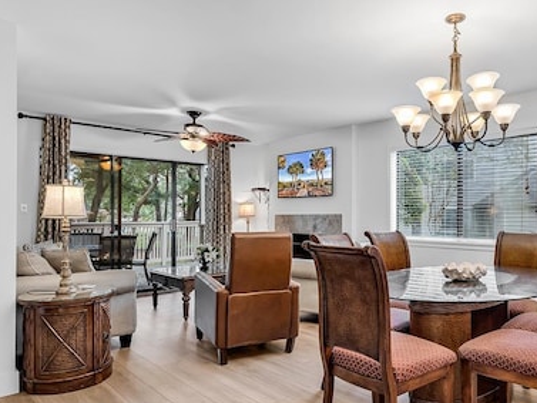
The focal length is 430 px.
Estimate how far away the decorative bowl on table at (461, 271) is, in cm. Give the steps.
Edges: (441, 272), (487, 272)
True size ≈ 28.2 cm
Size in pixels = 487 - 441 = 46 px
Depth = focal length × true size / size in pixels = 430 × 28.2 / 46 = 263.6 cm
